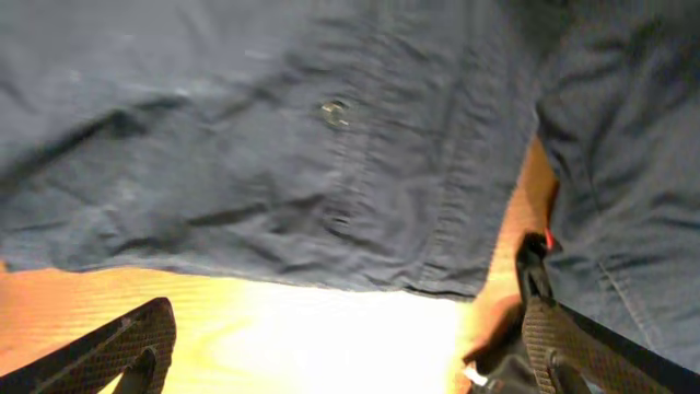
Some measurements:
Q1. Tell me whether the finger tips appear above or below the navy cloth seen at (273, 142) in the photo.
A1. Below

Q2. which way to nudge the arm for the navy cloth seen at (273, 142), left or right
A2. Left

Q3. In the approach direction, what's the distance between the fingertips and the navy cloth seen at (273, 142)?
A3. Roughly 157 mm

